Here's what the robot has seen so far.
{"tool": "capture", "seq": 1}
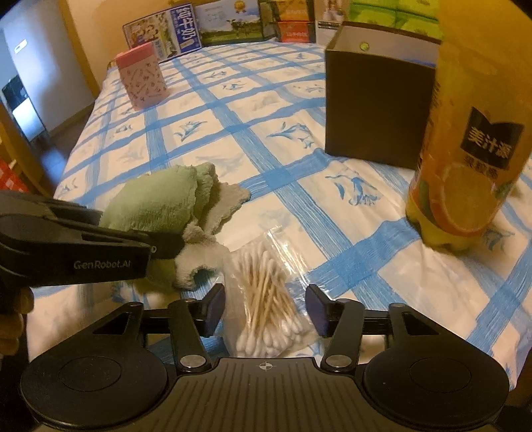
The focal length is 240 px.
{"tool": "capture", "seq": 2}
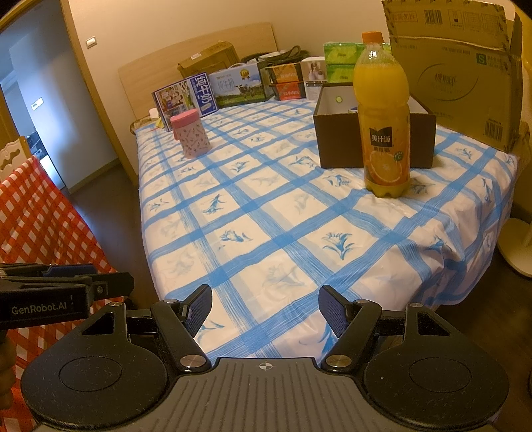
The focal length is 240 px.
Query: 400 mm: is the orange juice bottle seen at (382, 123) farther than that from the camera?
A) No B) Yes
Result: A
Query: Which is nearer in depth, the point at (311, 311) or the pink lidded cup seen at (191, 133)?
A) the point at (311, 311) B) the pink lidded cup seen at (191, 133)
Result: A
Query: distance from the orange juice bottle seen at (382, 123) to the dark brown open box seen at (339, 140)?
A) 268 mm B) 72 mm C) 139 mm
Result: C
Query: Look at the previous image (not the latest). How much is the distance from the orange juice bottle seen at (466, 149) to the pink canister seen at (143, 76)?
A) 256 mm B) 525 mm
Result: B
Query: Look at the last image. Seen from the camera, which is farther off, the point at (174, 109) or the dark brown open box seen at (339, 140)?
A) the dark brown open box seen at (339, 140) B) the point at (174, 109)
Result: B
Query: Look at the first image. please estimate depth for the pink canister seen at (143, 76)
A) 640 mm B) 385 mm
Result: B
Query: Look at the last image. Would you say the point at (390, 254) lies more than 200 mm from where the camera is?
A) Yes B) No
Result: A
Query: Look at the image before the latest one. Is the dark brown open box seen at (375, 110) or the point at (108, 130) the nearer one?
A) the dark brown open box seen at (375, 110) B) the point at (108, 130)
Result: A
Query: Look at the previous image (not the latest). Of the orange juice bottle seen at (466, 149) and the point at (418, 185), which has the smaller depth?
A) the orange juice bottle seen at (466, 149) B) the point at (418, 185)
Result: A
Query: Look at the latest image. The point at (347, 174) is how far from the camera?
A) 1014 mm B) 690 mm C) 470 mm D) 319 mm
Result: C
